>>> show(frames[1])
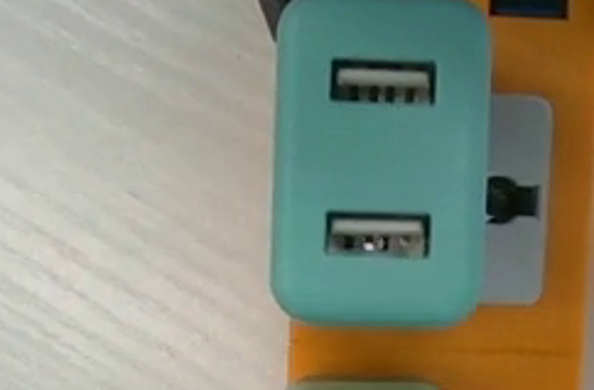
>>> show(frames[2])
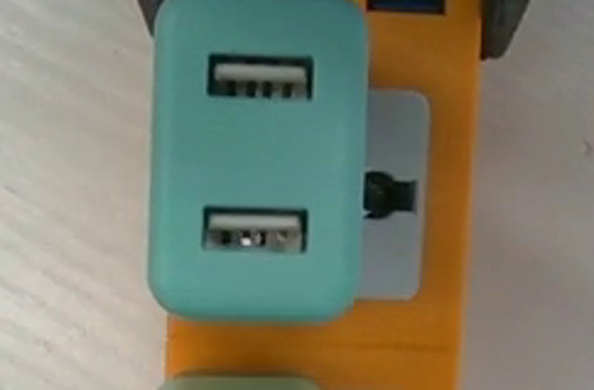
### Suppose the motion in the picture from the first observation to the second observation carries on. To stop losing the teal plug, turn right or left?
left

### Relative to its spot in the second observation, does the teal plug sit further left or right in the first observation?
right

